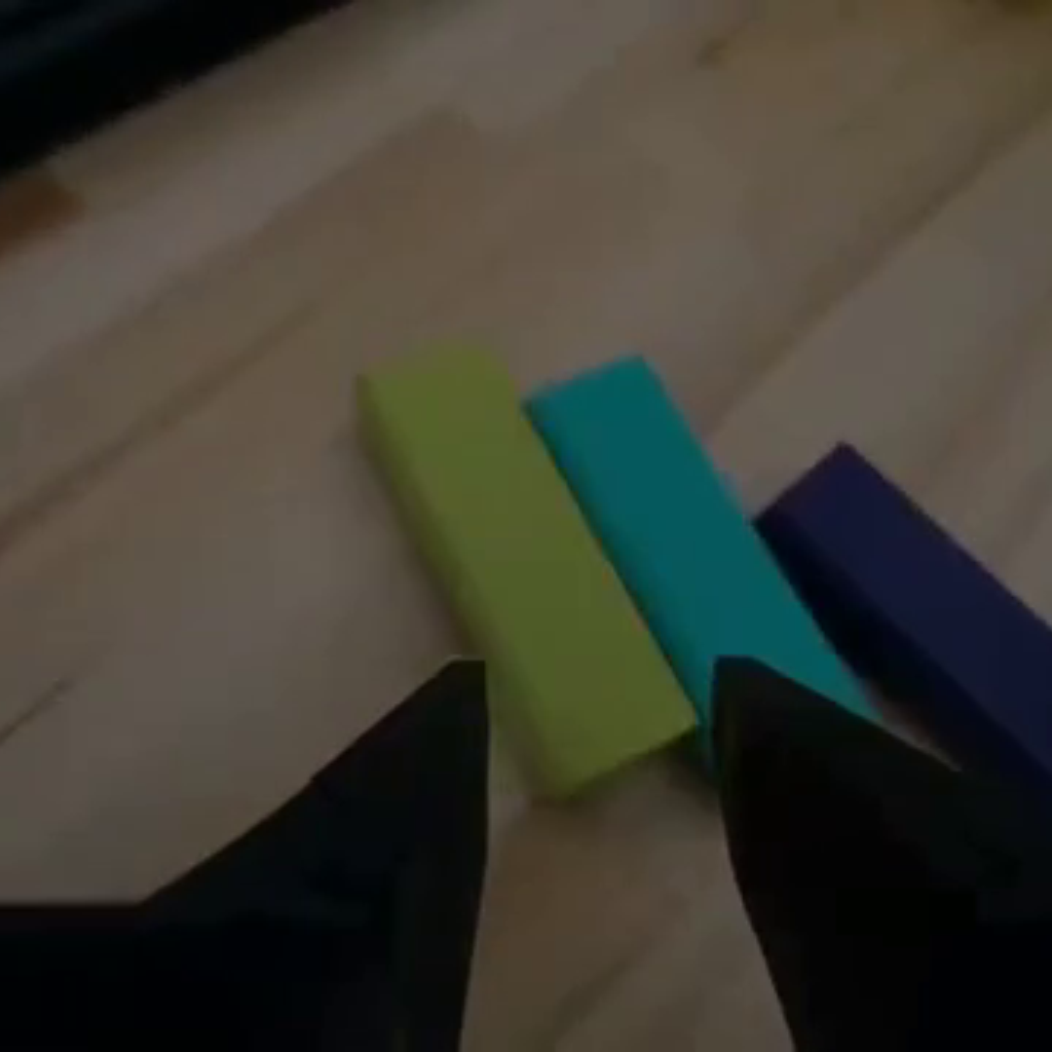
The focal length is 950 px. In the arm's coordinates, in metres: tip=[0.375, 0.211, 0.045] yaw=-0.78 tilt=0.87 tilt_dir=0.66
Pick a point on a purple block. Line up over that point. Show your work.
Purple block: pixel (927, 623)
Spot straight below the gripper: (556, 769)
Error right in the image ≈ 0.061 m
Error up in the image ≈ 0.025 m
Image right, in the arm's axes = (cos(yaw), sin(yaw)) = (cos(-0.78), sin(-0.78)) = (0.711, -0.703)
Image up, in the arm's axes = (-sin(yaw), cos(yaw)) = (0.703, 0.711)
Move = error right * image right + error up * image up = 0.061 * (0.711, -0.703) + 0.025 * (0.703, 0.711) = (0.061, -0.025) m
Goal = tip + move = (0.375, 0.211) + (0.061, -0.025) = (0.436, 0.186) m
Length of the move = sqrt(0.061^2 + (-0.025)^2) = 0.066 m
Lined up already (within 0.02 m)? 0.066 >= 0.02, so no
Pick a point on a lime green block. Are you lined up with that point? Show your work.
Lime green block: pixel (588, 702)
Spot straight below the gripper: (556, 769)
Error right in the image ≈ 0.004 m
Error up in the image ≈ 0.010 m
Image right, in the arm's axes = (cos(yaw), sin(yaw)) = (cos(-0.78), sin(-0.78)) = (0.711, -0.703)
Image up, in the arm's axes = (-sin(yaw), cos(yaw)) = (0.703, 0.711)
Move = error right * image right + error up * image up = 0.004 * (0.711, -0.703) + 0.010 * (0.703, 0.711) = (0.010, 0.004) m
Goal = tip + move = (0.375, 0.211) + (0.010, 0.004) = (0.385, 0.215) m
Length of the move = sqrt(0.010^2 + 0.004^2) = 0.011 m
Lined up (within 0.02 m)? 0.011 < 0.02, so yes
